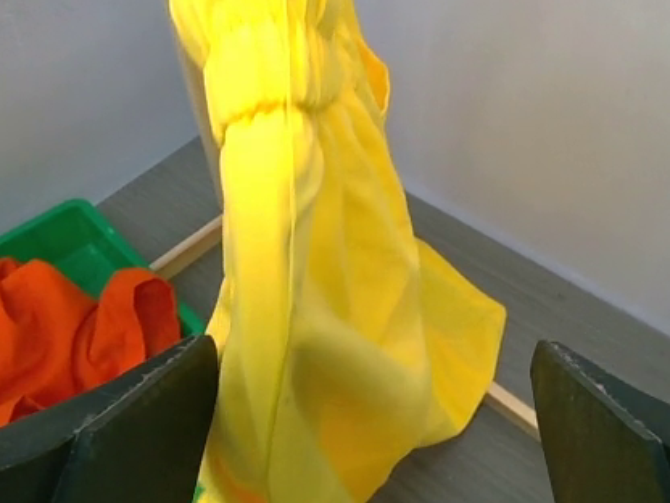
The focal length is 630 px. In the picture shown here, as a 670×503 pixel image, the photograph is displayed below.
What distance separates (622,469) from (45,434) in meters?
0.082

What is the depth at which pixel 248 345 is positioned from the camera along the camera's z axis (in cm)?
13.9

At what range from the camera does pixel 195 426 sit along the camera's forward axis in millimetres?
134

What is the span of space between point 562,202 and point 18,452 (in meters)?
0.623

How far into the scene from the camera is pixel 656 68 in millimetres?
489

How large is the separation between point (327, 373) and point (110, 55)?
2.222 ft

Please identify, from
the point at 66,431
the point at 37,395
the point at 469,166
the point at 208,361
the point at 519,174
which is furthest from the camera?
the point at 469,166

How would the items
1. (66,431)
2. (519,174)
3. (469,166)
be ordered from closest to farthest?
(66,431) → (519,174) → (469,166)

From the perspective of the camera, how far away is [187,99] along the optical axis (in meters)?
0.848

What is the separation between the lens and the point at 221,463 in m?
0.146

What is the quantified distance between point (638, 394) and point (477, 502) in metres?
0.473

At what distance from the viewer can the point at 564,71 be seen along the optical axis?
0.548 meters

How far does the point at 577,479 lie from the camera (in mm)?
109

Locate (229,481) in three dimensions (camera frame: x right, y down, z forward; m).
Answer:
(-0.025, 0.054, 0.147)

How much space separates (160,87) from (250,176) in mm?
716

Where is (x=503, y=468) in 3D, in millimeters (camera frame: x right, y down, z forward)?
(150, 194, 546)

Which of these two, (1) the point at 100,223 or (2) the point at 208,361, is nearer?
(2) the point at 208,361

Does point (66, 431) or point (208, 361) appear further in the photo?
point (208, 361)

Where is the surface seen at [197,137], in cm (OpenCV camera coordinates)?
(-18.1, -15.0, 85.8)

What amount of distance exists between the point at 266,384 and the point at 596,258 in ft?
1.930

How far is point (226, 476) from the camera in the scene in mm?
146

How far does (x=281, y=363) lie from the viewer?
0.138m

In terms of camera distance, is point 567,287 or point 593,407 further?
point 567,287
